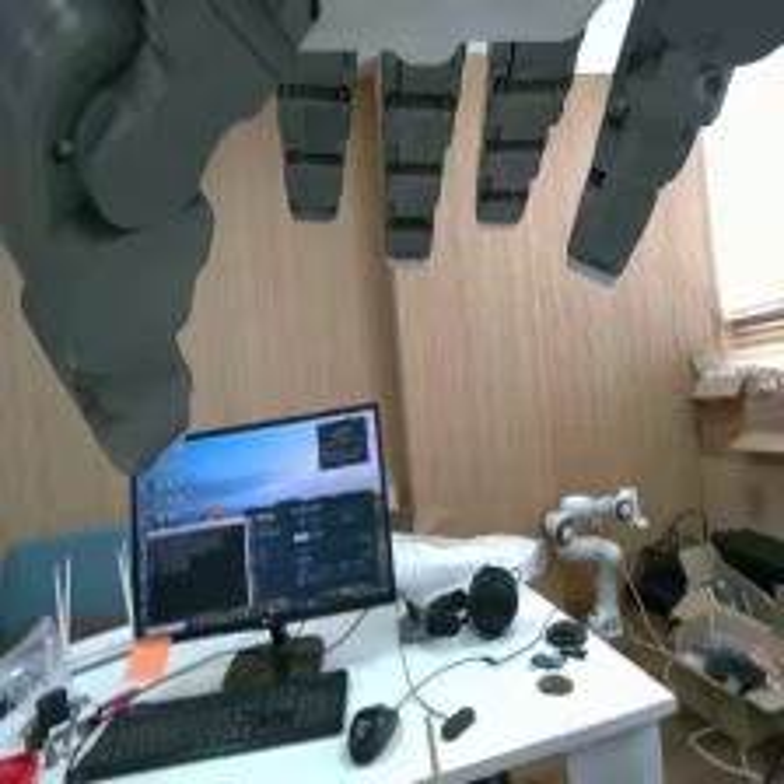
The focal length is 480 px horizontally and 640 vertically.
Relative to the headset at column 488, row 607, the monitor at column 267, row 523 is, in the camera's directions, 465 mm left, 130 mm up and 15 mm forward.
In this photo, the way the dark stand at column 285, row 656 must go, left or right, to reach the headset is right.
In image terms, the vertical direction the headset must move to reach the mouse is down.
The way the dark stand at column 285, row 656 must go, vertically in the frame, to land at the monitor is up.
